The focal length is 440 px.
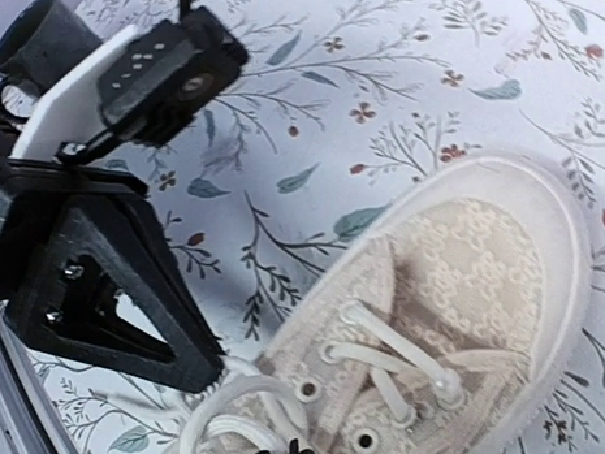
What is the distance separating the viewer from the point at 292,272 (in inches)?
8.72

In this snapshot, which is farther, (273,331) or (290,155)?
(290,155)

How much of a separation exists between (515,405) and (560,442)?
0.051 metres

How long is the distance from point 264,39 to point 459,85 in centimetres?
14.6

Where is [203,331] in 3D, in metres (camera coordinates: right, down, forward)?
(-0.035, 0.037, 0.153)

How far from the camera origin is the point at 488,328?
146 mm

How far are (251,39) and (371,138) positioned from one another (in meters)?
0.136

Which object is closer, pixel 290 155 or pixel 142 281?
pixel 142 281

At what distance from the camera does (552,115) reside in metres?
0.198

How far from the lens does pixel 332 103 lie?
0.253m

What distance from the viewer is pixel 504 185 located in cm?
14.3

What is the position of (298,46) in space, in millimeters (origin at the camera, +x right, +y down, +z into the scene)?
(-2, -122, 282)

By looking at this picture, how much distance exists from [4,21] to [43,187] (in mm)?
545

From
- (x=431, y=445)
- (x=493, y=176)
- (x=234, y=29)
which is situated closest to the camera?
(x=431, y=445)

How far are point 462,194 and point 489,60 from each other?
12.1 cm

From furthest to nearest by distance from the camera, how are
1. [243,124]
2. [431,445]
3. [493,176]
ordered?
[243,124] → [493,176] → [431,445]

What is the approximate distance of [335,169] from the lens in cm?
23.4

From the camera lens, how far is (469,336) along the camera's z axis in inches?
5.85

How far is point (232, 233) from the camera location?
244mm

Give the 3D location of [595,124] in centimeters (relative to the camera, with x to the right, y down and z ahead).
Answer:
(14.8, -5.2, 18.7)

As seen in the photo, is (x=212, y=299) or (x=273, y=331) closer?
(x=273, y=331)

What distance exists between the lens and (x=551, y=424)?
15.0 cm

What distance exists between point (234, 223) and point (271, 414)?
14.0cm
